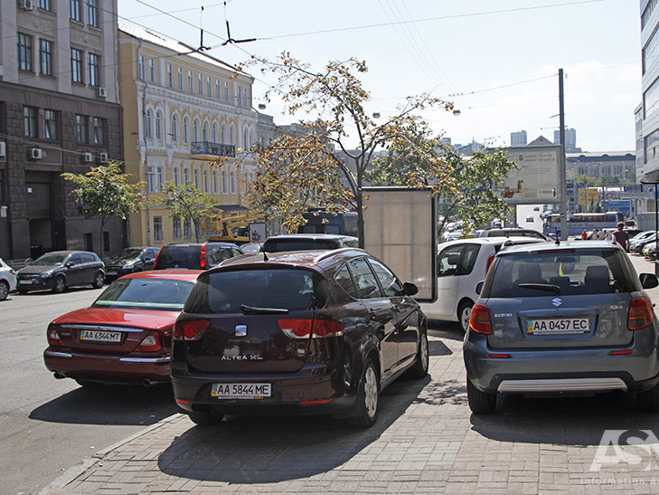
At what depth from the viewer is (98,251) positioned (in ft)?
146

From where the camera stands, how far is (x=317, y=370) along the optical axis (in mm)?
6025

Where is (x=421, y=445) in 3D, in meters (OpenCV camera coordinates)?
(0.73, 1.57, 5.92)

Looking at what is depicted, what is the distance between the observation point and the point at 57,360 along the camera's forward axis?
26.6ft

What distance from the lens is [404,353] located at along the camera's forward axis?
803 cm

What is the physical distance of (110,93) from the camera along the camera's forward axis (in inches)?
1792

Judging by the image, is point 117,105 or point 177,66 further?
point 177,66

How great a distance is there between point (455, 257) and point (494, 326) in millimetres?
7236

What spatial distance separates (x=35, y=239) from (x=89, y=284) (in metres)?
14.1

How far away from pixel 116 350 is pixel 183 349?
186cm

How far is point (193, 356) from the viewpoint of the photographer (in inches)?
248

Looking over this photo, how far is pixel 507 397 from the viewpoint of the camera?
24.6ft

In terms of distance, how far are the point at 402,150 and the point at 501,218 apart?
1203 cm

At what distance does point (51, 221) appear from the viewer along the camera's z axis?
41003 millimetres

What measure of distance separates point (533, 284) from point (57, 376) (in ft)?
17.0

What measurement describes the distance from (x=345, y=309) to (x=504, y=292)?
1422 millimetres

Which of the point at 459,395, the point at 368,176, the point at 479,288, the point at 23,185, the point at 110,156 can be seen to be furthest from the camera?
the point at 110,156

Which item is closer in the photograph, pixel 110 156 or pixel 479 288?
pixel 479 288

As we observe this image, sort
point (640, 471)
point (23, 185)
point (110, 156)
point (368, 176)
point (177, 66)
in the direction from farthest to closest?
point (177, 66) > point (110, 156) > point (23, 185) > point (368, 176) > point (640, 471)

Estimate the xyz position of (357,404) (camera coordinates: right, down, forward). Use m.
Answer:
(0.24, 1.32, 6.28)

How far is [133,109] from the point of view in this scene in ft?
163

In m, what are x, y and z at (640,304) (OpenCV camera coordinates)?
(2.60, 0.48, 6.22)

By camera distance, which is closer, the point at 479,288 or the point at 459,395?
the point at 459,395
